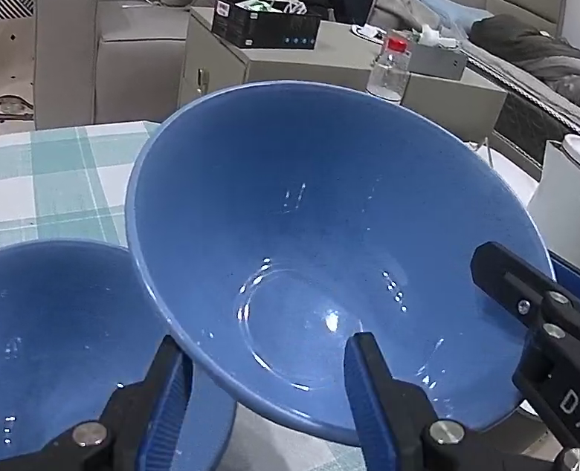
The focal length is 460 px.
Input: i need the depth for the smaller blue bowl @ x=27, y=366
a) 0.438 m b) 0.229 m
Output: b)
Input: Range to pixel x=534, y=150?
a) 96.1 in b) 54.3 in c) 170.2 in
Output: b)
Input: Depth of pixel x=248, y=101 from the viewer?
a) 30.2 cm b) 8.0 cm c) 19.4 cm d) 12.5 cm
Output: c)
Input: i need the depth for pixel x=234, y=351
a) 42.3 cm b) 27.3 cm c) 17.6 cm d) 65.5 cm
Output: c)
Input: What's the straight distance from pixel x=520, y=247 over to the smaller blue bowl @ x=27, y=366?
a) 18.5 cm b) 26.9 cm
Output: b)
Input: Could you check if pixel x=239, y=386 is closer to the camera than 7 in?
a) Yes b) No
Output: a)
